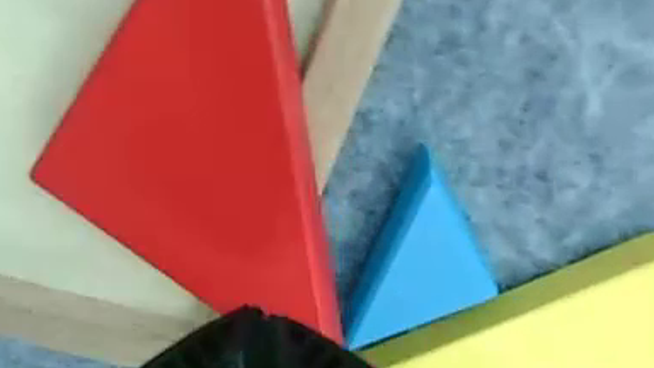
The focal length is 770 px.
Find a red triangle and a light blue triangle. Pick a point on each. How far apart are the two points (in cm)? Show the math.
Red triangle: pixel (179, 149), depth ≈ 12.5 cm
Light blue triangle: pixel (424, 273), depth ≈ 14.2 cm
Gap across the image ≈ 4.8 cm
Depth gap = 14.2 - 12.5 = 1.7 cm
Straight-line distance = sqrt(gap across the image^2 + depth gap^2) = sqrt(4.8^2 + 1.7^2) = 5.1 cm
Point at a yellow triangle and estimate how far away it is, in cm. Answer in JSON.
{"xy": [598, 348], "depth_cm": 15.1}
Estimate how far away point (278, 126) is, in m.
0.12
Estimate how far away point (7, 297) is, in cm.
15.1
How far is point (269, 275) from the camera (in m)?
0.14
